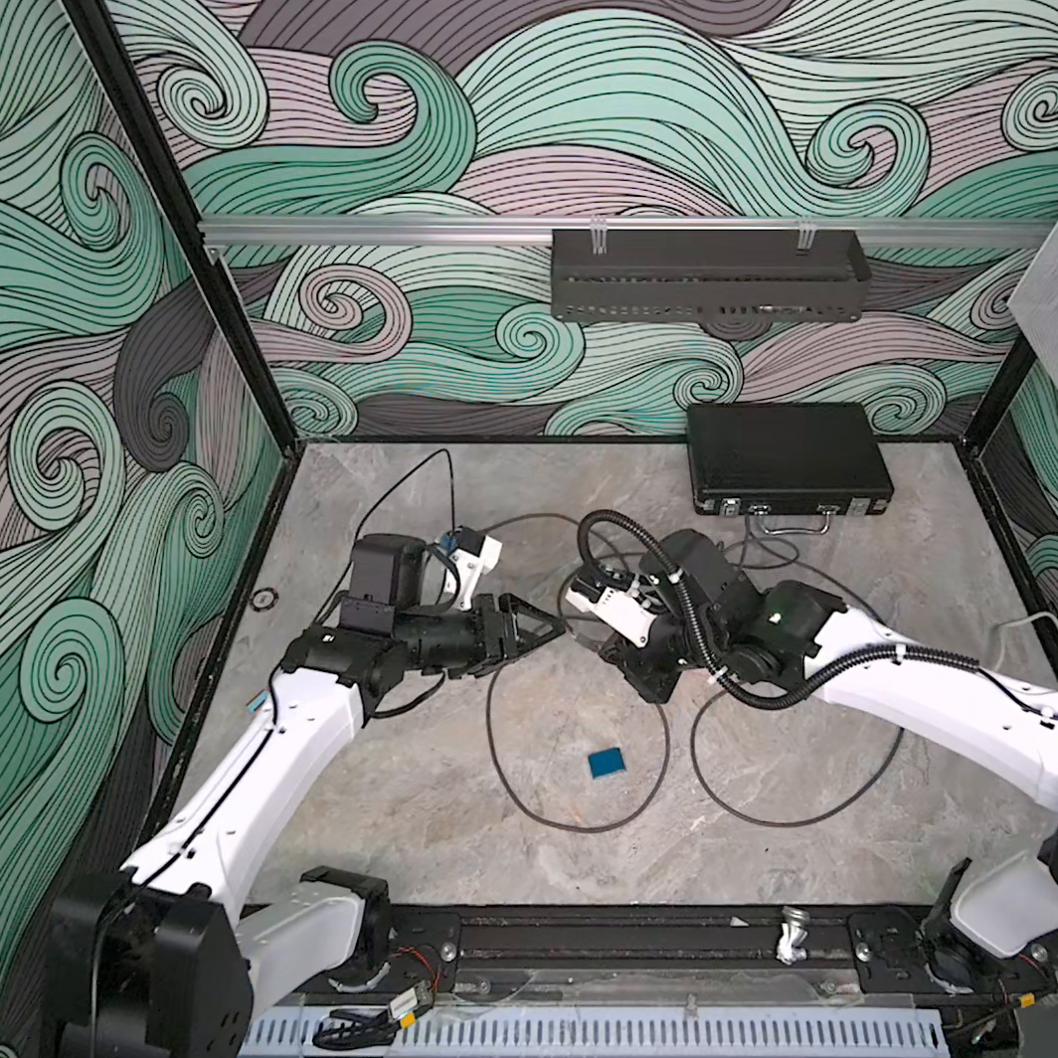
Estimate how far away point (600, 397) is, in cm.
120.8
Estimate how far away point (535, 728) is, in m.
0.912
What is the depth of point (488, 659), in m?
0.675
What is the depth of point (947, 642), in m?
1.003
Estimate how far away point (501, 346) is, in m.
1.147
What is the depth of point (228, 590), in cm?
108.9
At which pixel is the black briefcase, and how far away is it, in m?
(726, 442), 1.225 m
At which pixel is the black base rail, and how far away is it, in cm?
(666, 950), 76.2 cm
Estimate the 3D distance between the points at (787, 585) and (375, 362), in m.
0.805
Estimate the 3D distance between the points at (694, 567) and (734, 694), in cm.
10.6
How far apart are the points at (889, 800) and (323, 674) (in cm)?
66.6
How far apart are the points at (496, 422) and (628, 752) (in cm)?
60.1
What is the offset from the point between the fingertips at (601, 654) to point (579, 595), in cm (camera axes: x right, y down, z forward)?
-2.1, -7.6, -8.7
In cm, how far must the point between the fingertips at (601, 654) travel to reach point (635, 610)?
12.1
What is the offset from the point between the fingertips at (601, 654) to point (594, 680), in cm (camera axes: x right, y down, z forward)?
-0.9, 7.1, 17.0
